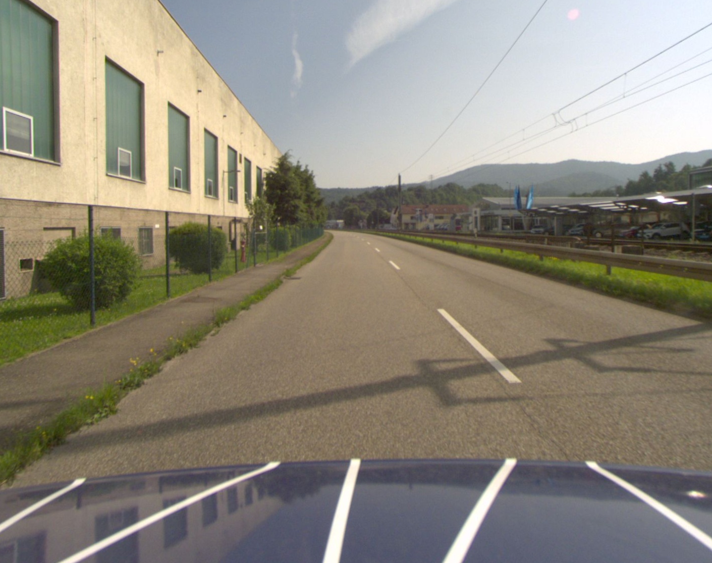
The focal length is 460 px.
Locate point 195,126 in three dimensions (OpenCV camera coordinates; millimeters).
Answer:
(-8544, -8202, 23529)

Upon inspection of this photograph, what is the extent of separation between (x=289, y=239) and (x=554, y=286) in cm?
1850

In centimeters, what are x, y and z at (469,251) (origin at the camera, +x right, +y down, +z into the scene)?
(545, -153, 2212)

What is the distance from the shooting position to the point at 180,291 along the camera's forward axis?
1162 centimetres

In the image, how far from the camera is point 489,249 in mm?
21433

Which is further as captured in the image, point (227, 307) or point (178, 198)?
point (178, 198)

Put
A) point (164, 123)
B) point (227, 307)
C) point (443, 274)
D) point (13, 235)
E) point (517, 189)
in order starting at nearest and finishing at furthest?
point (227, 307) < point (13, 235) < point (443, 274) < point (164, 123) < point (517, 189)

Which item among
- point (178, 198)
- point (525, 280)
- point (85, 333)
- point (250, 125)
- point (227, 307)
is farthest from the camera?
point (250, 125)

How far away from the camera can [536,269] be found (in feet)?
45.5

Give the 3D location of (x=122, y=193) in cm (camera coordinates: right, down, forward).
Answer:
(-826, -312, 1594)

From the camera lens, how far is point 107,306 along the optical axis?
8.33 meters

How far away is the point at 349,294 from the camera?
37.3ft

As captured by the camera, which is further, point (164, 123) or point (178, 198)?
point (178, 198)

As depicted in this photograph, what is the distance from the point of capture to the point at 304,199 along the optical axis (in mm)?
44317

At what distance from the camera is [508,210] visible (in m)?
69.9

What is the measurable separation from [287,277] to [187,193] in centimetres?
1133

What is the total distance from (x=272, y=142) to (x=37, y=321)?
45.3 metres

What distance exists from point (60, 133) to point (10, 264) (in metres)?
4.03

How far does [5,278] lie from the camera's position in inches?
416

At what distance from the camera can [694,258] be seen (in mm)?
14133

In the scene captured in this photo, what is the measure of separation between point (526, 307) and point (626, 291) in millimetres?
2266

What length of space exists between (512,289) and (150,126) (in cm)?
1540
